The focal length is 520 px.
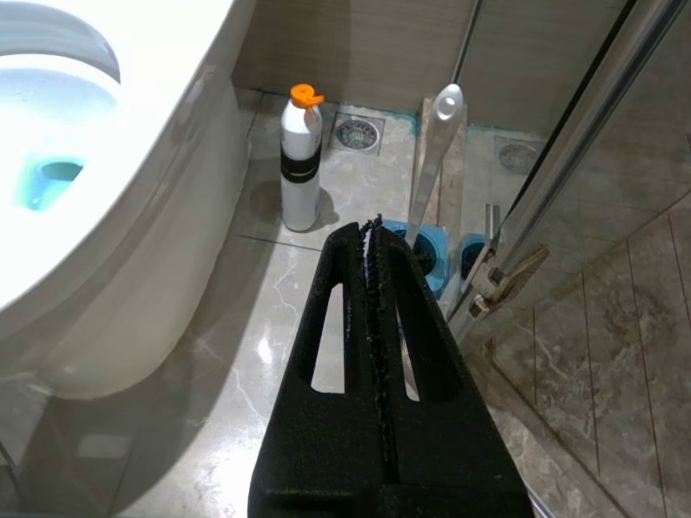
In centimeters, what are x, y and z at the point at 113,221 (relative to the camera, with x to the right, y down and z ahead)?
(-18.9, -3.0, 40.9)

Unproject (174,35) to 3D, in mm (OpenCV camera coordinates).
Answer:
(-170, -222, 507)

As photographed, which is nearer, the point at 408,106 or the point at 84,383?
the point at 84,383

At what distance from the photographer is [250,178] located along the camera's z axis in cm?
94.4

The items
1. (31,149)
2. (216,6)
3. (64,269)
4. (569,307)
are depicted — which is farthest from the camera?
(569,307)

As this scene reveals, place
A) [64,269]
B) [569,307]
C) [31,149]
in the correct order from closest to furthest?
[64,269] → [31,149] → [569,307]

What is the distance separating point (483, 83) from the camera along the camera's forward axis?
94.2 cm

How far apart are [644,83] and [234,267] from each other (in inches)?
26.13

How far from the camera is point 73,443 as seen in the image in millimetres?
679

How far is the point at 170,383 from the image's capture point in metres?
0.733

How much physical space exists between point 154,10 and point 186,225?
28.3 centimetres

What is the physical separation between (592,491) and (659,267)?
420 millimetres

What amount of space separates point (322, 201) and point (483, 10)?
15.72 inches

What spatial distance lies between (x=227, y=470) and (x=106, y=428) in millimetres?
180

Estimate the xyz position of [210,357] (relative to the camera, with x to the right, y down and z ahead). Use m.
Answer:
(-0.202, 0.147, 0.760)

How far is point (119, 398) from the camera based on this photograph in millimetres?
715

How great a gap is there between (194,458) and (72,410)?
0.190 m

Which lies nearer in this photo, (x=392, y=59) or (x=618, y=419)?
(x=618, y=419)

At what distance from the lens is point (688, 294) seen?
0.884 meters

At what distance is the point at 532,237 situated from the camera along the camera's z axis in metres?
0.424

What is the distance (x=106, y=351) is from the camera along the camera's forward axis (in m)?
0.623

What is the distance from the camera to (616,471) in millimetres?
709

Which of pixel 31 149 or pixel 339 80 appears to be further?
pixel 339 80
